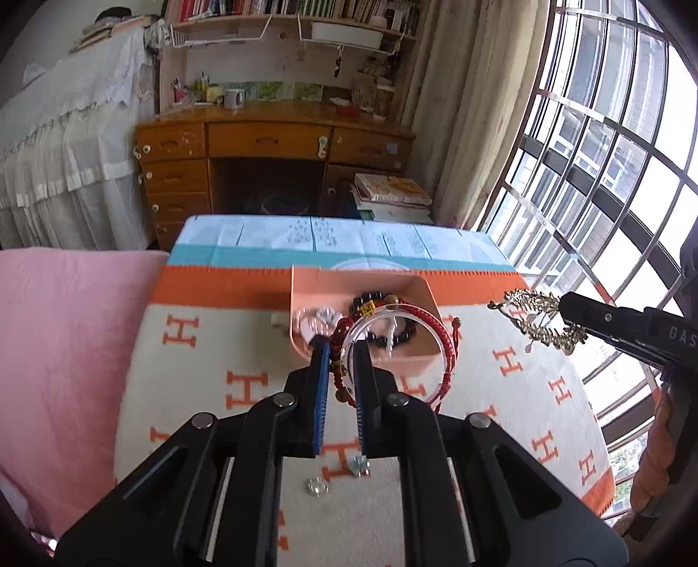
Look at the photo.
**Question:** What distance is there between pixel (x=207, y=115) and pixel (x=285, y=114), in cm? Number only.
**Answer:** 32.7

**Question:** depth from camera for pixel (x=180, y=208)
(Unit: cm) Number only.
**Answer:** 104.1

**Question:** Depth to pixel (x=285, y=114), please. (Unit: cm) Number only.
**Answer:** 91.0

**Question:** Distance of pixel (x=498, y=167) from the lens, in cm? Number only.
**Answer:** 60.2

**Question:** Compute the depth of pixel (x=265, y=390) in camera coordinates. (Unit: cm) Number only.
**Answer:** 25.3

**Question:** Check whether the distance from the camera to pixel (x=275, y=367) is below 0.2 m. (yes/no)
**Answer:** No

